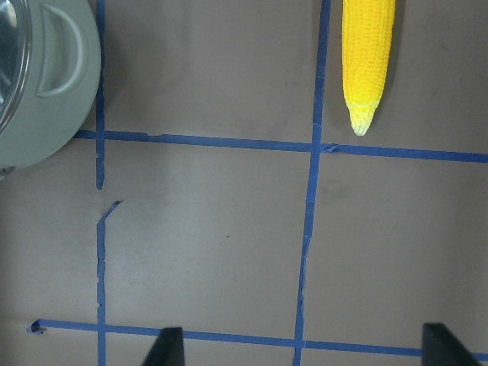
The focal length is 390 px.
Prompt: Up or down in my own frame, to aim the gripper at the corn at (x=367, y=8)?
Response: up

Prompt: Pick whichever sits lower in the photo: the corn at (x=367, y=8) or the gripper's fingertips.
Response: the gripper's fingertips

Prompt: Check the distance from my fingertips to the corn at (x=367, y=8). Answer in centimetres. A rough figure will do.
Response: 32

